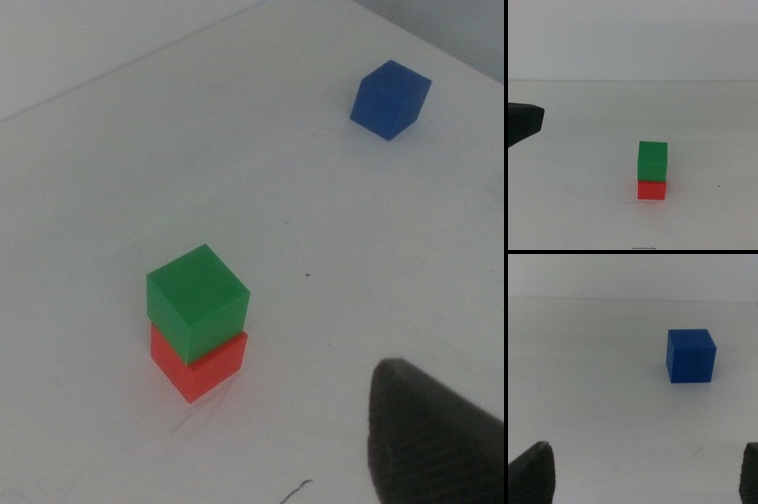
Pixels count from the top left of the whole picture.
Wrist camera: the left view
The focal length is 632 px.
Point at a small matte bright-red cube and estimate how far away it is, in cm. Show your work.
Location: (199, 365)
Edges: (154, 361), (238, 369)
Span in the image = √((238 - 154)² + (369 - 361)²) = 84 px
Real span ≈ 6.4 cm
Depth = focal length × real span / span in the image = 632 × 6.4 / 84 = 48.2 cm
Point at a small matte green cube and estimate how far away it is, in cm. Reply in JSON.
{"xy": [199, 297], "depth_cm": 40.5}
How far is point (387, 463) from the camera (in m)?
0.110
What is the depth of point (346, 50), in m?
0.755
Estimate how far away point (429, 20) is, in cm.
89.1
